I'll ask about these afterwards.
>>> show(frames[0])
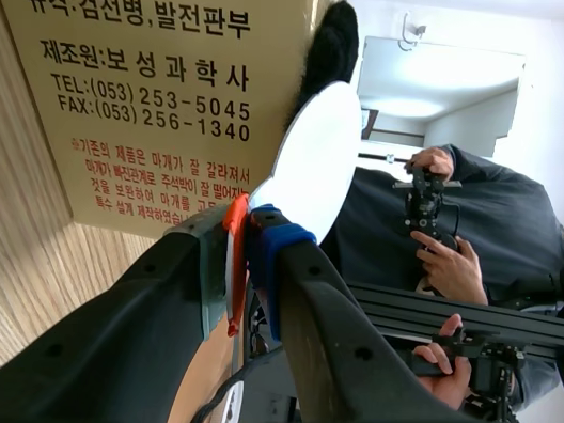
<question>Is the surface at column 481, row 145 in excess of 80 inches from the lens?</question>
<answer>Yes.</answer>
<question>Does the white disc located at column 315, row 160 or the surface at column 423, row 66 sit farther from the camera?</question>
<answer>The surface at column 423, row 66.</answer>
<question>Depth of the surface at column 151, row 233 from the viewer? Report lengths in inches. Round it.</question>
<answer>About 7 inches.</answer>
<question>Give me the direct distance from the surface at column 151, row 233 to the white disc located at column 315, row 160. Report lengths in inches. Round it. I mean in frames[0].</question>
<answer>About 3 inches.</answer>
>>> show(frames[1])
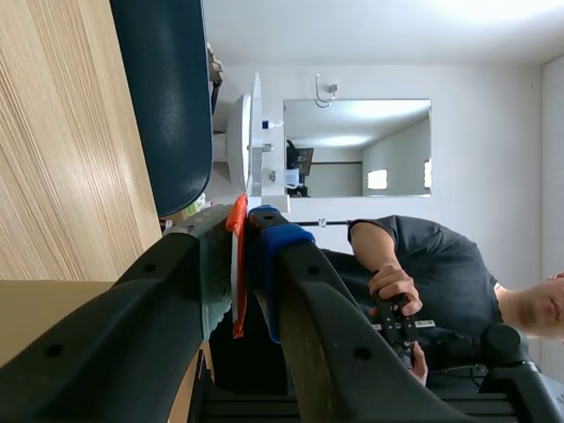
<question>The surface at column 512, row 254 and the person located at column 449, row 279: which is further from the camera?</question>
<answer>The surface at column 512, row 254.</answer>
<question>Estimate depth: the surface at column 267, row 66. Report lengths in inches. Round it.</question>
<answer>About 103 inches.</answer>
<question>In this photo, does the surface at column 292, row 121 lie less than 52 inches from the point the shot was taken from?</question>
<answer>No.</answer>
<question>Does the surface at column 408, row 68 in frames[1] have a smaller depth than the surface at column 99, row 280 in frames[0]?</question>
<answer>No.</answer>
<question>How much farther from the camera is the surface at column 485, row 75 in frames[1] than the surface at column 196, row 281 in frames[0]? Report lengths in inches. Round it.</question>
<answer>98 inches.</answer>
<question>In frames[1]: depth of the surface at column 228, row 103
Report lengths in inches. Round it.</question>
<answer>About 100 inches.</answer>
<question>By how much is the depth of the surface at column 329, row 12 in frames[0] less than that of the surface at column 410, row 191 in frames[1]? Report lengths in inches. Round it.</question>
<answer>104 inches.</answer>
